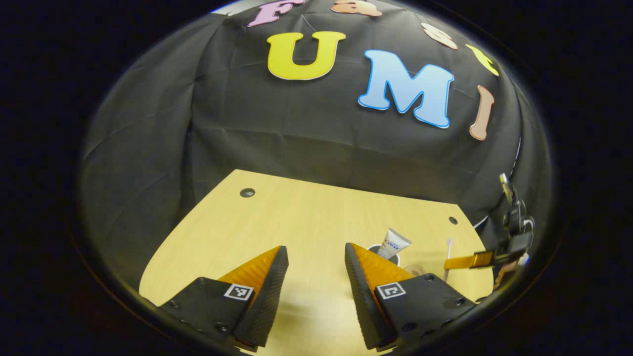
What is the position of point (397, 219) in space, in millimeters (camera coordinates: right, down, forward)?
(305, 160, 528)

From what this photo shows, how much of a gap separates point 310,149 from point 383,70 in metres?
0.46

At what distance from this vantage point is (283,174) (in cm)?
69.2

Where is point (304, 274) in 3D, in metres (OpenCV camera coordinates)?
(-0.028, 0.248, 0.319)

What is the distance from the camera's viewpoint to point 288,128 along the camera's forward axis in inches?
23.15

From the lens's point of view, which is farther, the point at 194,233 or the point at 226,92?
the point at 226,92

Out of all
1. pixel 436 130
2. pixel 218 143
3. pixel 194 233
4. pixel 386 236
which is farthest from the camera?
pixel 218 143

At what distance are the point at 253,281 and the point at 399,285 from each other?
0.09 m

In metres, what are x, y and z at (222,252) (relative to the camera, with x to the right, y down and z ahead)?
(-0.248, 0.209, 0.326)

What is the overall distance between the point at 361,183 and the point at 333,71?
20.71 inches

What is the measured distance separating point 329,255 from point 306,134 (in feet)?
1.58

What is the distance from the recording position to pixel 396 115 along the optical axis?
487 mm

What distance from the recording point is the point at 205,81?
498 millimetres

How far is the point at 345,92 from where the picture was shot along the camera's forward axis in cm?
48.3

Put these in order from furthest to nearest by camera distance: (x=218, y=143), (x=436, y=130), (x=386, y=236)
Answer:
(x=218, y=143)
(x=436, y=130)
(x=386, y=236)

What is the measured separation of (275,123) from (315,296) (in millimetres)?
663

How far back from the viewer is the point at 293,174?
0.68m

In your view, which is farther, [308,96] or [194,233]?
[308,96]

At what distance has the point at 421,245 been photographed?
1.356 feet

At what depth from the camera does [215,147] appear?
0.68 metres

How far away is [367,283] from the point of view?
0.260 ft

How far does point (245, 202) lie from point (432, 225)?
747 mm
